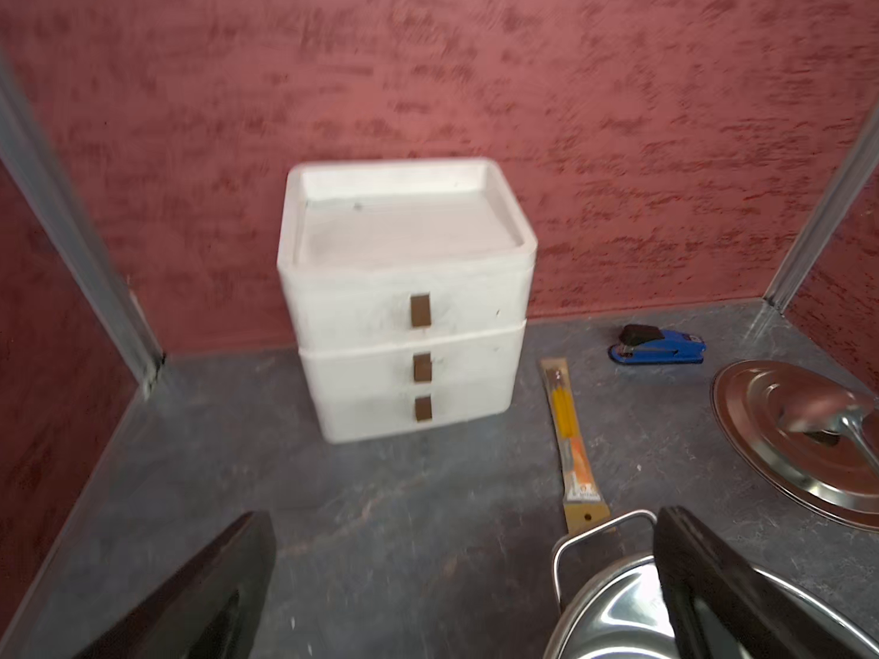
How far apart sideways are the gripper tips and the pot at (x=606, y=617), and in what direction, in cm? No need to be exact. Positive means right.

10

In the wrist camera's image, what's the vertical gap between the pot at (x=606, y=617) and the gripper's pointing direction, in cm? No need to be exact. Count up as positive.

-24

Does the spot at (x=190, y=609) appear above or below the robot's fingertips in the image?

below

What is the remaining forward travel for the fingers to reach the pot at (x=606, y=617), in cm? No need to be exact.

10

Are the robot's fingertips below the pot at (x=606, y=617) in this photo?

no

